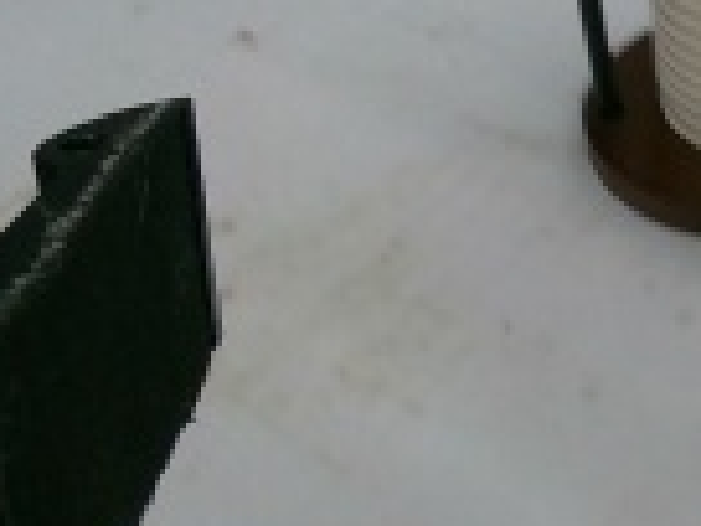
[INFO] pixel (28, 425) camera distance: 0.080 meters.
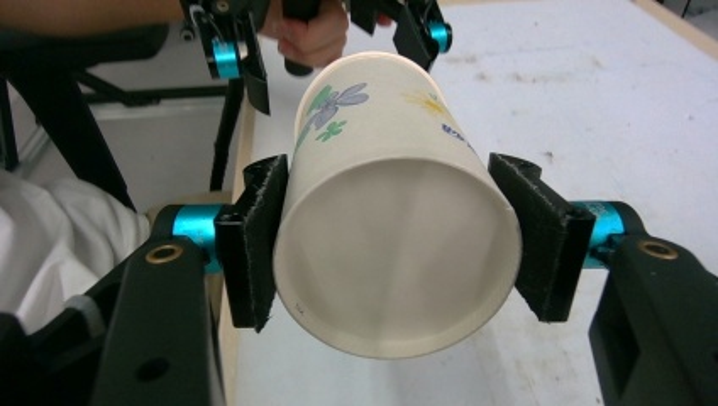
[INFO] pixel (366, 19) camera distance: 0.210 meters.
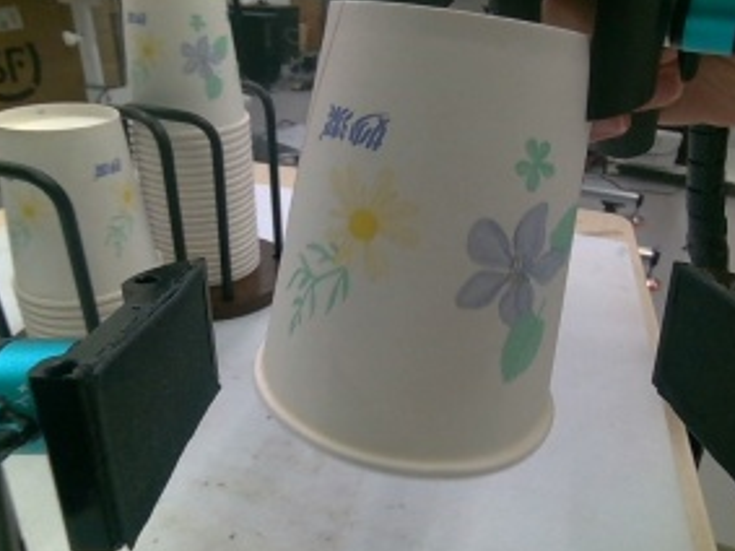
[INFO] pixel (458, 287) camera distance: 0.098 meters.
